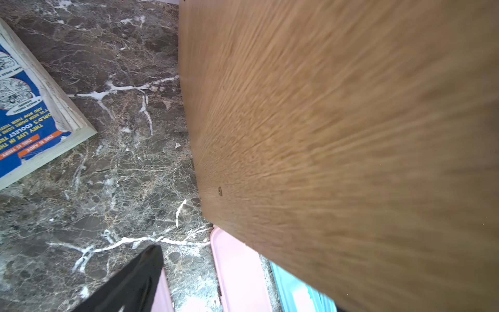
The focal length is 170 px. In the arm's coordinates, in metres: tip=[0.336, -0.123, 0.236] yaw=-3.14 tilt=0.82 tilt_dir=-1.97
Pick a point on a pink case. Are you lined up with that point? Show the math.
Pink case: pixel (238, 263)
Going straight down, the gripper lands at: (193, 222)
Offset right in the image ≈ 0.076 m
Offset up in the image ≈ -0.063 m
Image right, in the arm's axes = (cos(yaw), sin(yaw)) = (cos(-3.14), sin(-3.14)) = (-1.000, -0.002)
Image up, in the arm's axes = (-sin(yaw), cos(yaw)) = (0.002, -1.000)
Move = offset right · image right + offset up · image up = 0.076 · (-1.000, -0.002) + (-0.063) · (0.002, -1.000) = (-0.076, 0.063) m
Goal = tip + move = (0.336, -0.123) + (-0.076, 0.063) = (0.260, -0.060) m
Length of the move = √((-0.076)² + 0.063²) = 0.099 m
Lined up (within 0.02 m)? 0.099 ≥ 0.02, so no
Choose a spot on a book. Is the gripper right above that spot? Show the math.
Book: pixel (44, 126)
Going straight down, the gripper lands at: (193, 222)
Offset right in the image ≈ -0.204 m
Offset up in the image ≈ 0.121 m
Image right, in the arm's axes = (cos(yaw), sin(yaw)) = (cos(-3.14), sin(-3.14)) = (-1.000, -0.002)
Image up, in the arm's axes = (-sin(yaw), cos(yaw)) = (0.002, -1.000)
Move = offset right · image right + offset up · image up = -0.204 · (-1.000, -0.002) + 0.121 · (0.002, -1.000) = (0.204, -0.121) m
Goal = tip + move = (0.336, -0.123) + (0.204, -0.121) = (0.540, -0.244) m
Length of the move = √(0.204² + (-0.121)²) = 0.237 m
Lined up (within 0.02 m)? 0.237 ≥ 0.02, so no
